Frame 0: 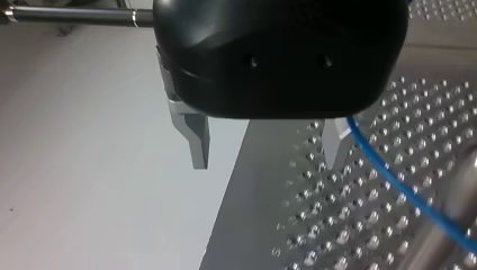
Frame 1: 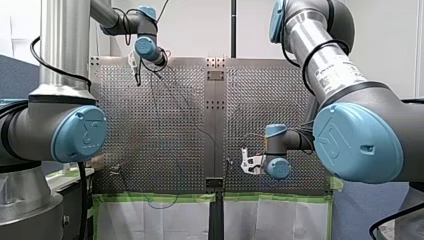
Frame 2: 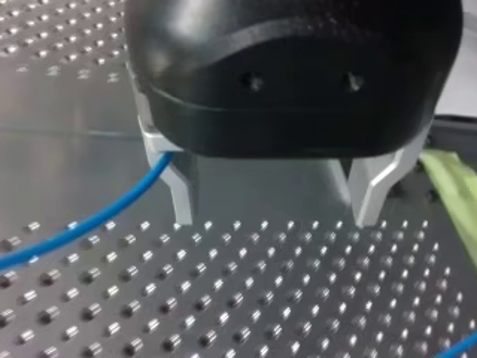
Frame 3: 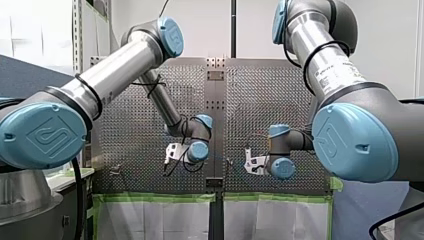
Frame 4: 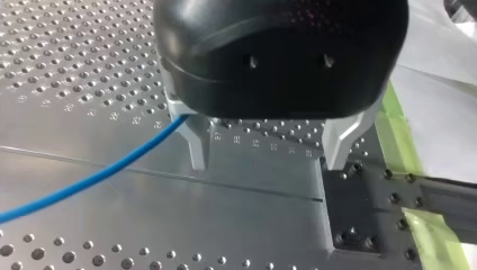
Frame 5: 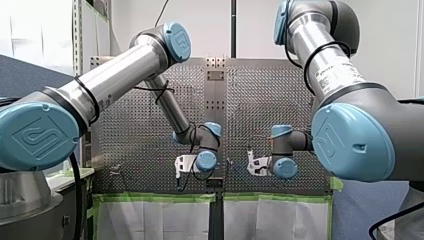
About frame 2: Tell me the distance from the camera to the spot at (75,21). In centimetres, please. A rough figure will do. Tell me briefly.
Depth: 36 cm.
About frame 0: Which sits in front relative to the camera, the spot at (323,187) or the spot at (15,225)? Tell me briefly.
Should be the spot at (323,187).
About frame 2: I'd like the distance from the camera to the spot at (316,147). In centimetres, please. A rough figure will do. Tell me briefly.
Approximately 9 cm.
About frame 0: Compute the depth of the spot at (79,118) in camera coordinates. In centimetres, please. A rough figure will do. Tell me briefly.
Maybe 135 cm.
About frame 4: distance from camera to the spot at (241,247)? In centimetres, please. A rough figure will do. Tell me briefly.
Looks like 28 cm.
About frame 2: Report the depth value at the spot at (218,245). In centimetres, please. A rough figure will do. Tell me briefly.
28 cm or so.
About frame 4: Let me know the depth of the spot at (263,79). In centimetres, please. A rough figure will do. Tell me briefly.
Approximately 8 cm.
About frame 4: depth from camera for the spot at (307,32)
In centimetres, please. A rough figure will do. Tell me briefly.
Depth: 7 cm.
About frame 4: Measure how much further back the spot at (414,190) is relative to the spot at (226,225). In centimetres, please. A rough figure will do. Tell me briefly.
Close to 8 cm.
